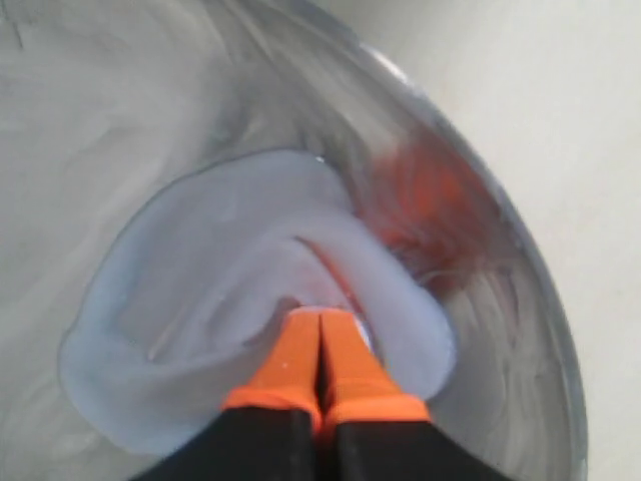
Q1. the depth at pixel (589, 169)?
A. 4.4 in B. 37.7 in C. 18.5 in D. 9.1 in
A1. A. 4.4 in

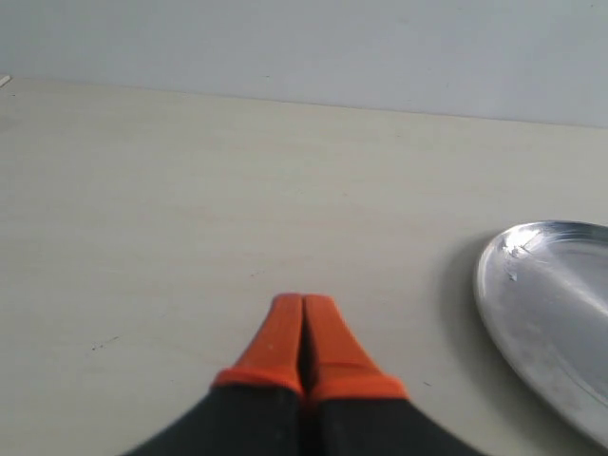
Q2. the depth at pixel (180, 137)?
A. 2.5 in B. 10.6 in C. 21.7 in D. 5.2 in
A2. C. 21.7 in

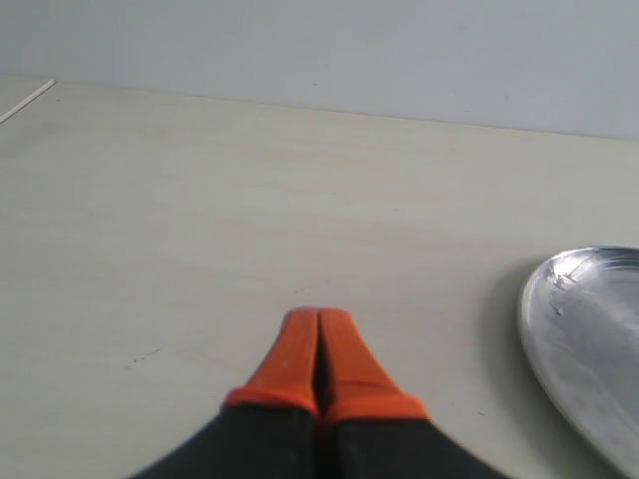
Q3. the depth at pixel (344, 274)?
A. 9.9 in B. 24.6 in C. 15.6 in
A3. C. 15.6 in

